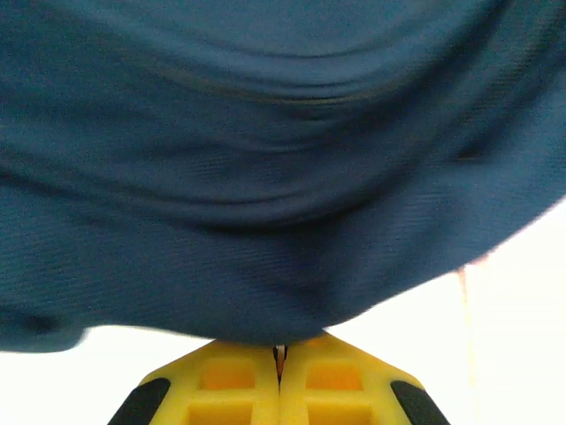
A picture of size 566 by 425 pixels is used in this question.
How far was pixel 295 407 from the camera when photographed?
0.056 m

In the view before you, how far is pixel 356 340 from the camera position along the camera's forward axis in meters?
0.171

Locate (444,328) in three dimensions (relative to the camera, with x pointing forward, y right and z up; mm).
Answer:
(178, 86, -58)

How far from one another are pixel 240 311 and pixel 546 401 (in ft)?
0.677

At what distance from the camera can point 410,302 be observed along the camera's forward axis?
174 millimetres

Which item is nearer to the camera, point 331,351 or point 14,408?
point 331,351

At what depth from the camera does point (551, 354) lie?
189 millimetres

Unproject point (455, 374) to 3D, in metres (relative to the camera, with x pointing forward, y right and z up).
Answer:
(0.180, 0.093, -0.083)

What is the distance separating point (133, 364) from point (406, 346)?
0.132 meters

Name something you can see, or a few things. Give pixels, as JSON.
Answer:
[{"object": "bag", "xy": [284, 177]}]

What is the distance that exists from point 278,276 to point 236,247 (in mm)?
15

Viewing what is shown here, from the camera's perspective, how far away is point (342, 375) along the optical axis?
72 millimetres

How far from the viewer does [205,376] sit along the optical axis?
0.224ft

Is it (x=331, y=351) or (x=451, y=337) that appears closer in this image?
(x=331, y=351)

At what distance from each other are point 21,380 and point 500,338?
0.762 ft

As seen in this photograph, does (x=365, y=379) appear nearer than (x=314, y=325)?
Yes

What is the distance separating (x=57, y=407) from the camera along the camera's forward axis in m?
0.152

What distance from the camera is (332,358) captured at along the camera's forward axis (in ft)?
0.236
